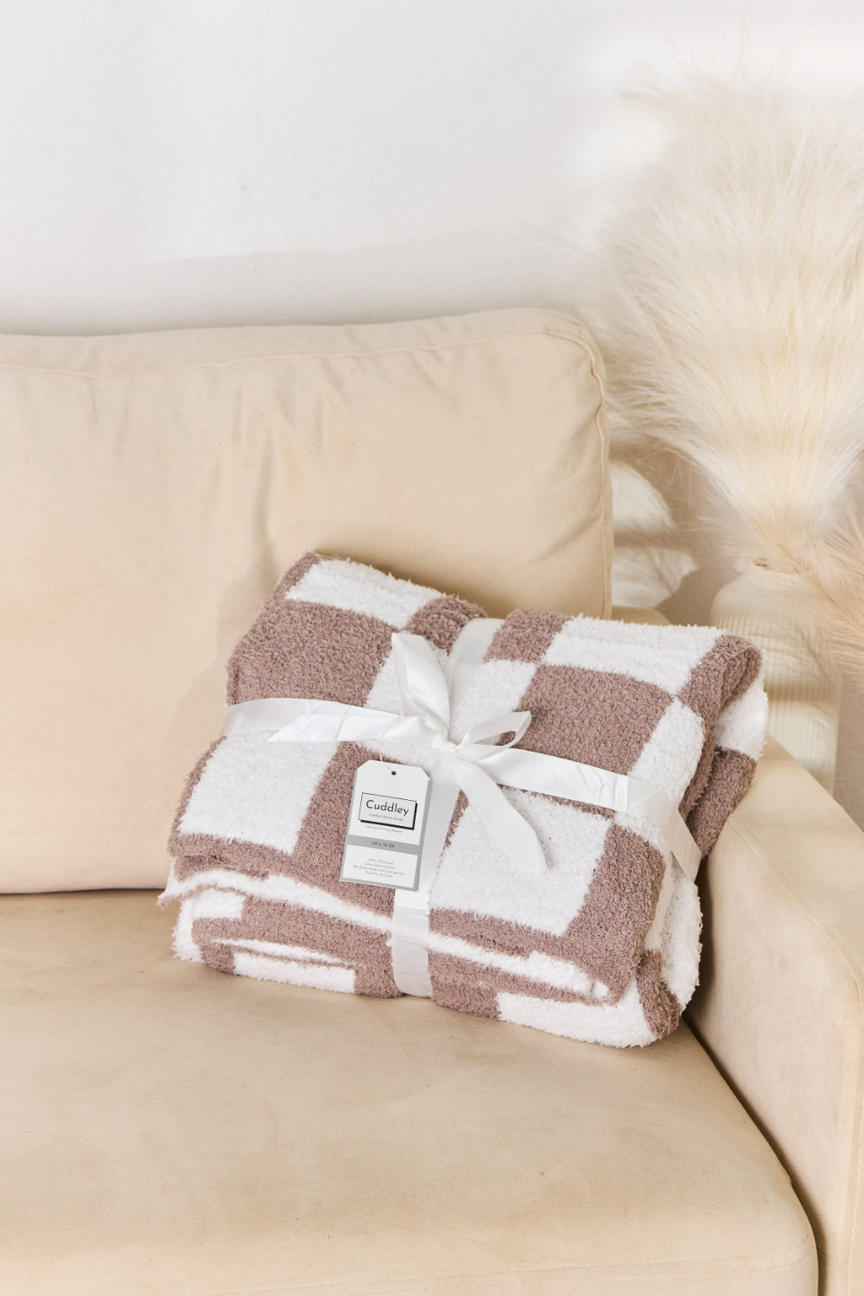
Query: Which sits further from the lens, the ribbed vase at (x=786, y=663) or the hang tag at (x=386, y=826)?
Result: The ribbed vase
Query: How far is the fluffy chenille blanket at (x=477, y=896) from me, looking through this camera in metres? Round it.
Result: 1.1m
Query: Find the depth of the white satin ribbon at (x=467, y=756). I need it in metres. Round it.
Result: 1.2m
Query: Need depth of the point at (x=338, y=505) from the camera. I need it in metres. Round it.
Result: 1.3m
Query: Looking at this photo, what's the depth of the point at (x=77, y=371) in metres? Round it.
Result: 1.3m
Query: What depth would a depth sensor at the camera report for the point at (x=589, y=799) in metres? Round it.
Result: 1.2m
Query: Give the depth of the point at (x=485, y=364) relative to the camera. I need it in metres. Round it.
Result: 1.3m
